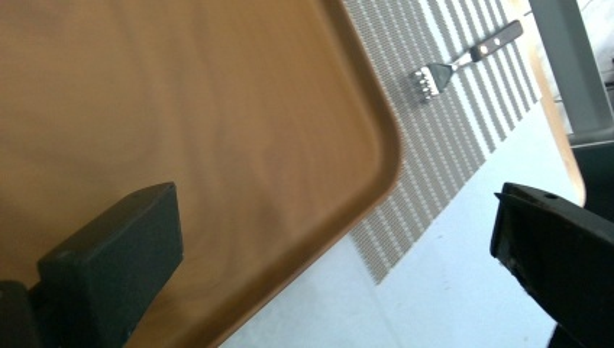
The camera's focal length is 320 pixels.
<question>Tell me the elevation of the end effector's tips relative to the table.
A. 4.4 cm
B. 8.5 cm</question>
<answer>A.</answer>
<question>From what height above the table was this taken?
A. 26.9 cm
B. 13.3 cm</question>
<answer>B.</answer>
